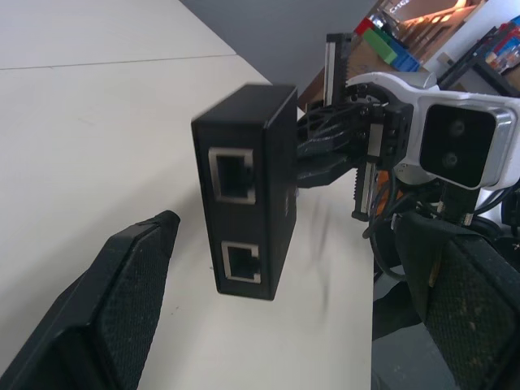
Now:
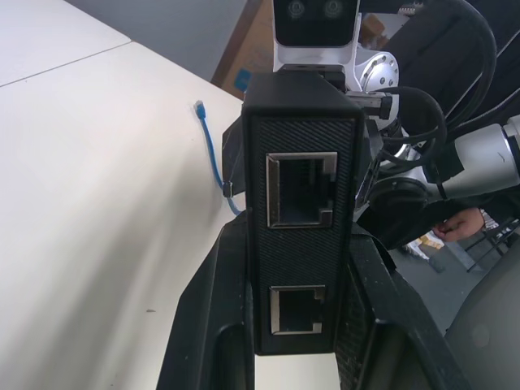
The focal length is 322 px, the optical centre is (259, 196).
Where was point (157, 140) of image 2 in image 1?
hidden
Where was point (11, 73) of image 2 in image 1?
[142, 52]
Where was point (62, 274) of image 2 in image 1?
[148, 213]
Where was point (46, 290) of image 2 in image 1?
[133, 220]
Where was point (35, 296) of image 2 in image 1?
[124, 222]
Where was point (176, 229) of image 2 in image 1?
hidden
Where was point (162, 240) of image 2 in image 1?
hidden
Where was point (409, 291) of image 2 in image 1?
on the gripper
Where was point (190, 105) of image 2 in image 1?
hidden
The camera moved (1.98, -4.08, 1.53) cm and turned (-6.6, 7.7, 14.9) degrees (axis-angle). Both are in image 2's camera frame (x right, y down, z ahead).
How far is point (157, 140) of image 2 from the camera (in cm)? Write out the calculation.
Match in image 1: hidden, so can't triangulate
Estimated depth ≈ 38.0 cm
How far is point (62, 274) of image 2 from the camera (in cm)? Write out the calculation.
Match in image 1: (148, 213)
Lens distortion: small
Corrected for the turn = (148, 213) rotated by (6.6, -7.7, -14.9) degrees = (102, 211)
Shift in y = 211 - 274 = -63 px
Pixels from centre = 211 - 196 = 15 px
Depth = (focal length · move down - pixels from centre · move ahead) / shift = (322 · (-4.08) - 15 · 1.53) / (-63) = (-1313.76 - 22.95) / (-63) = -1336.71 / (-63) = 21.2 cm
